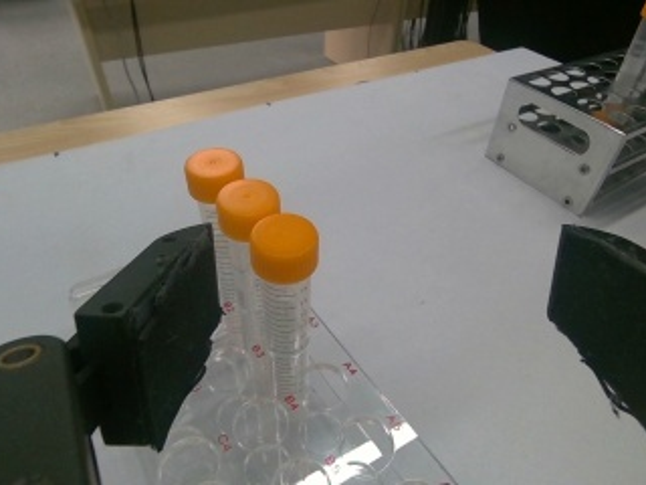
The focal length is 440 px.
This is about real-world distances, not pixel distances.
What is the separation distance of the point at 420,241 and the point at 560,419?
0.140 m

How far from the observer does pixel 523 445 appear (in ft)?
0.674

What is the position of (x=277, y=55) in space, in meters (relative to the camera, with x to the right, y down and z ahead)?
(-0.239, -0.993, 2.334)

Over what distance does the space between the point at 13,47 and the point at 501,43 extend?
2.423 meters

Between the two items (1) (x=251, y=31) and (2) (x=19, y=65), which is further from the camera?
(2) (x=19, y=65)

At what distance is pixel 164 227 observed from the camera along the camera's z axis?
314mm

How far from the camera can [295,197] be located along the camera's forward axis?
344mm

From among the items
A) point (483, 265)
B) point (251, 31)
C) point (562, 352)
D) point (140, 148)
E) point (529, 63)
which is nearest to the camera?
point (562, 352)

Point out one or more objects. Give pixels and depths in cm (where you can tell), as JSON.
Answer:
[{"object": "metal rack", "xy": [608, 132], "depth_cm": 29.4}, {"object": "clear rack", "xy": [315, 425]}]

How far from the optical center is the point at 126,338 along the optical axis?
65 millimetres

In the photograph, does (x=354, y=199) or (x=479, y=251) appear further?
(x=354, y=199)

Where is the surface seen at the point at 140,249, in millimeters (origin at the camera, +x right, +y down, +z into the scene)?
(-122, 5, 297)

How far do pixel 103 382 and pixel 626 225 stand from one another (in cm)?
37.6

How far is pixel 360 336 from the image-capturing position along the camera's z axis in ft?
0.819

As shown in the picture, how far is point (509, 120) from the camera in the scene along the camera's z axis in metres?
0.359

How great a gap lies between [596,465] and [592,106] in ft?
0.826

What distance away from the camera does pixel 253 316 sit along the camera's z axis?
0.171 m

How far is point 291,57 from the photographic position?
2.326 m
